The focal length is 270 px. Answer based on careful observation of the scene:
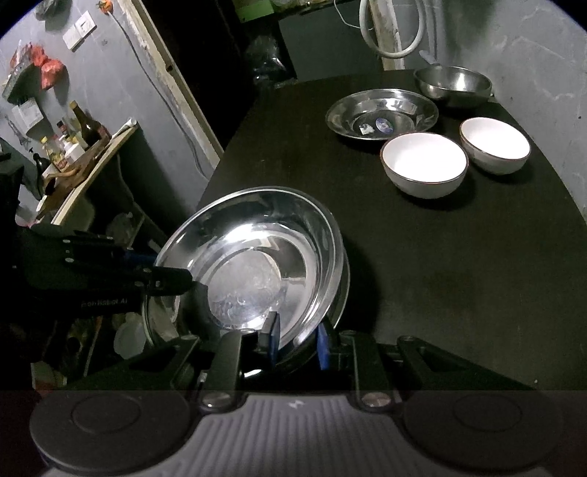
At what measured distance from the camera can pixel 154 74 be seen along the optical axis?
0.702m

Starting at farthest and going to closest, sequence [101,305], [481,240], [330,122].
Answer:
[330,122], [481,240], [101,305]

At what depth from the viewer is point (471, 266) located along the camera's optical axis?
0.195 meters

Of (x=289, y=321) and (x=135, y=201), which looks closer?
(x=289, y=321)

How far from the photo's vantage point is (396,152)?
257 millimetres

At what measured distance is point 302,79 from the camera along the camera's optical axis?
1046 mm

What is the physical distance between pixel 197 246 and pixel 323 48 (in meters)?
1.118

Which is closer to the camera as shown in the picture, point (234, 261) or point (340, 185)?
point (234, 261)

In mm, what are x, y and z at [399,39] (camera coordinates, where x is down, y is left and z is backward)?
(-629, -298, -563)

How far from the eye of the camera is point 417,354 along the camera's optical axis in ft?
0.251

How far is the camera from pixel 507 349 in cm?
14.8

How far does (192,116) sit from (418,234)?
3.162 ft

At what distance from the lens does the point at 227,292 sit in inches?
8.29

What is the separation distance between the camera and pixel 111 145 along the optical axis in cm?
81.5

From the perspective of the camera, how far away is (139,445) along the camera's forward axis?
0.036 metres

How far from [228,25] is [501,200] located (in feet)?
6.049

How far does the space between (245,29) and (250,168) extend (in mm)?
1775

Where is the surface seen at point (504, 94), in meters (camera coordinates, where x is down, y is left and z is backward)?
(-0.264, -0.340, -0.288)

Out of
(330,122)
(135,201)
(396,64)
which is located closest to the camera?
(330,122)

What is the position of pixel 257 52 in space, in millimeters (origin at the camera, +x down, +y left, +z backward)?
(-1331, 259, -1407)

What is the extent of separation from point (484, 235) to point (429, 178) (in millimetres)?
77

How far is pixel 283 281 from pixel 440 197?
17.9 centimetres

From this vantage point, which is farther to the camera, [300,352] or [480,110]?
[480,110]
